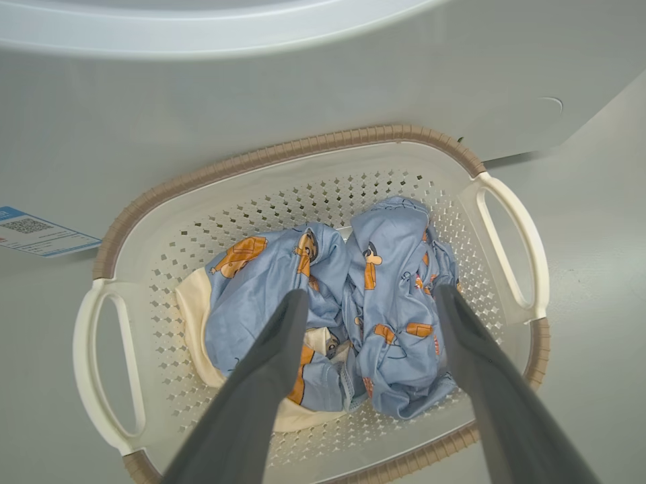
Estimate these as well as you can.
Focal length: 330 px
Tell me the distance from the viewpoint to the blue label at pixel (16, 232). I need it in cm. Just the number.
29.3
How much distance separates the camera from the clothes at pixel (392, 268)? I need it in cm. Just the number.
27.4
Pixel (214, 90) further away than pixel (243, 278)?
Nope
